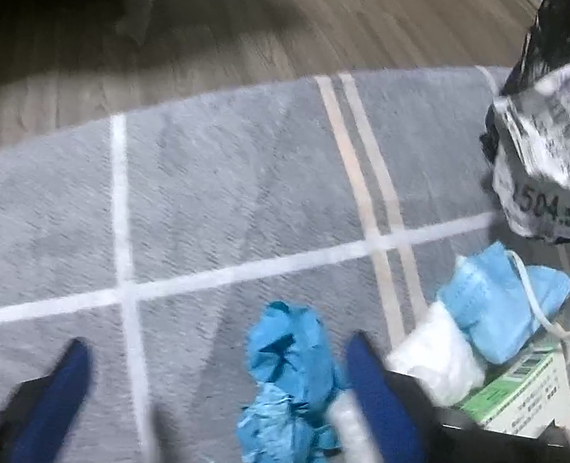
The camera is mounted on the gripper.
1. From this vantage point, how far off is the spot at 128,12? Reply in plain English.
Relative to the camera, the spot at 128,12 sits at a depth of 47.4 cm.
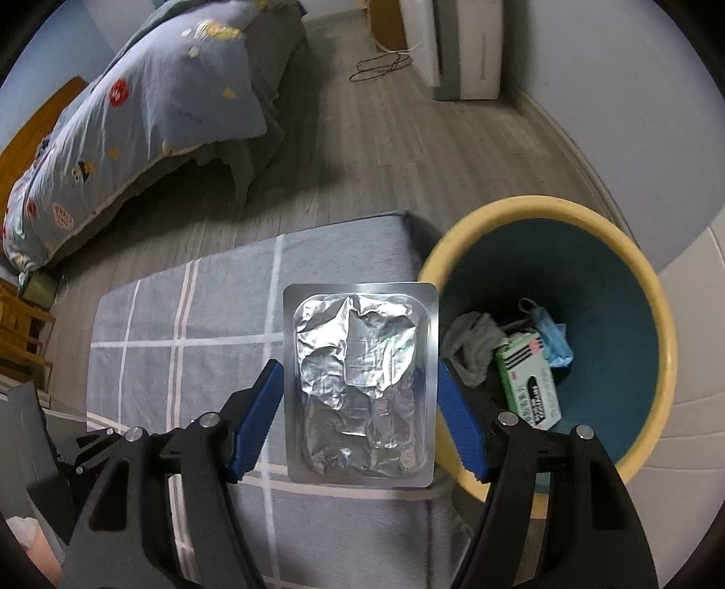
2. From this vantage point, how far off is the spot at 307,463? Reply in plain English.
Relative to the camera, the spot at 307,463 sits at a depth of 11.3 cm.
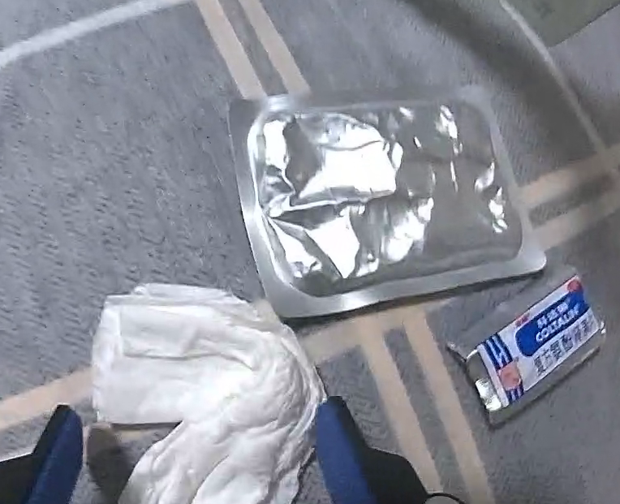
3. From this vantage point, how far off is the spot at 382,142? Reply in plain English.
Relative to the camera, the spot at 382,142 sits at a depth of 16.0 cm.
